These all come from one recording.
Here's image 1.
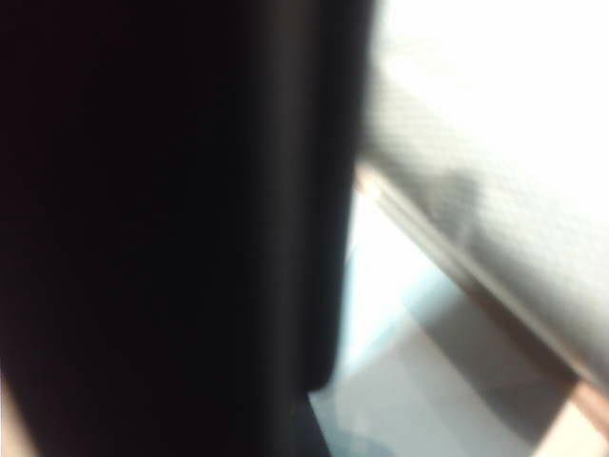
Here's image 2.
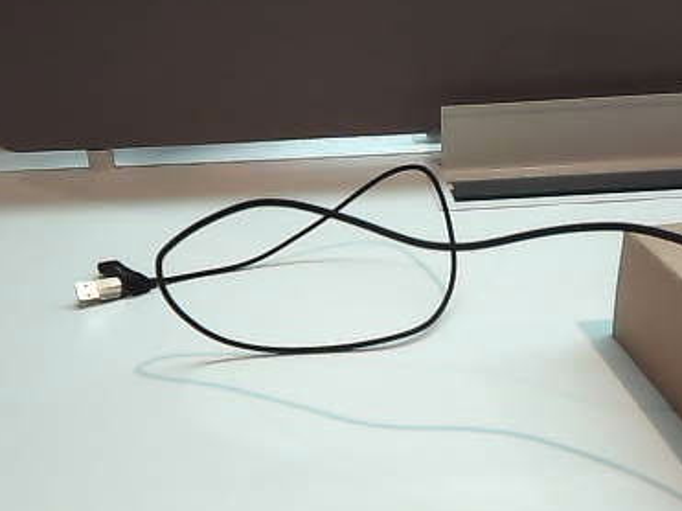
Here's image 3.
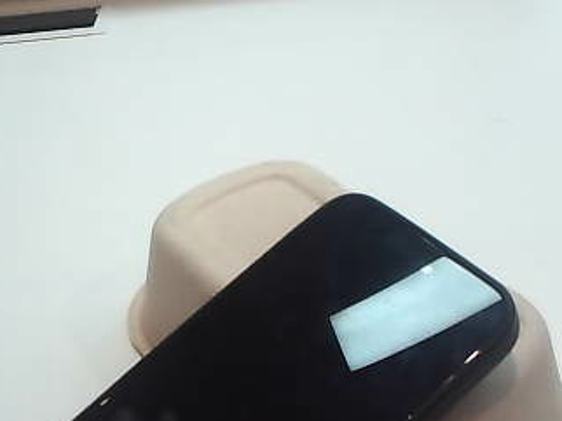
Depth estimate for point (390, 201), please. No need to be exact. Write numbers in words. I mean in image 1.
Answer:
five inches
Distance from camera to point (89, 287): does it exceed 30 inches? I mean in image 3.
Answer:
no
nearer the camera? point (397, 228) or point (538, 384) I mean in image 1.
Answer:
point (538, 384)
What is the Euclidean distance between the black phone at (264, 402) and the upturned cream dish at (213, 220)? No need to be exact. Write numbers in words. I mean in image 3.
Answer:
four inches
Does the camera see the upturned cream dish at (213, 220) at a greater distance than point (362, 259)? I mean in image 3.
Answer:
yes
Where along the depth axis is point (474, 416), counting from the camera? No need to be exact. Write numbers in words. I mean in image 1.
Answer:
four inches
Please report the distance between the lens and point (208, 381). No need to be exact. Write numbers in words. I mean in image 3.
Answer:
ten inches
